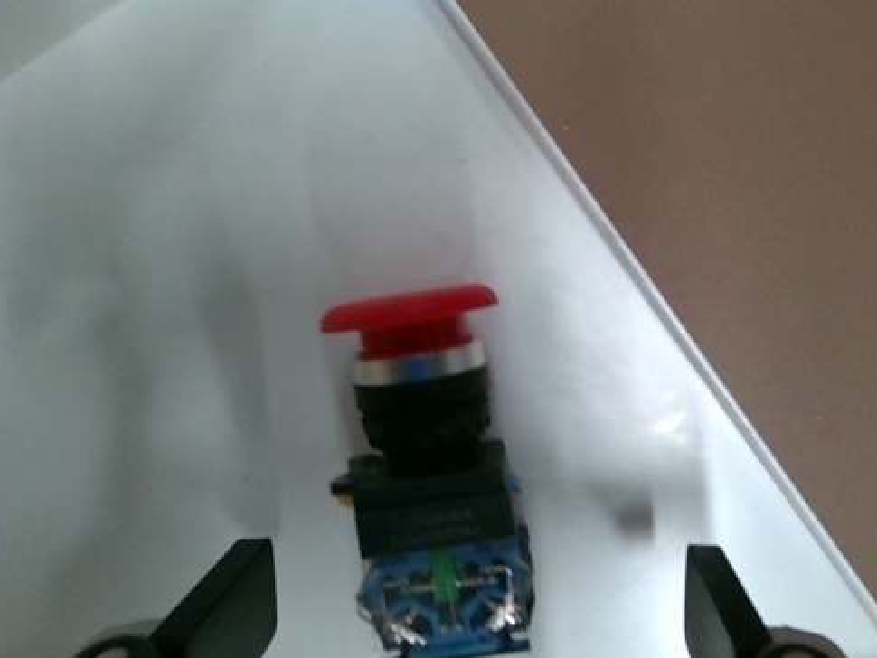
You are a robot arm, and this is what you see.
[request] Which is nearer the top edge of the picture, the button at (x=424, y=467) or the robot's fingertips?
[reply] The button at (x=424, y=467)
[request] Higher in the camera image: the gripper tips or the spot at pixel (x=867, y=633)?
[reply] The gripper tips
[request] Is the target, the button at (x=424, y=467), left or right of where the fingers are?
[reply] Left
